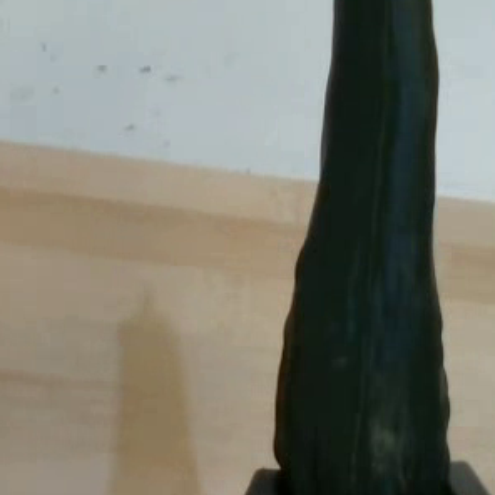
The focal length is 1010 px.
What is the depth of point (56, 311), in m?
0.345
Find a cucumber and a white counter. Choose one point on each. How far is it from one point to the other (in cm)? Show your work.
Cucumber: pixel (367, 397), depth ≈ 16.6 cm
White counter: pixel (54, 45), depth ≈ 41.2 cm
Offset in the image plane ≈ 15.3 cm
Depth offset = 41.2 - 16.6 = 24.6 cm
Total distance = sqrt(offset in the image plane^2 + depth offset^2) = sqrt(15.3^2 + 24.6^2) = 29.0 cm
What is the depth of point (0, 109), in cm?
39.5
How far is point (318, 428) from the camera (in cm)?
16.8
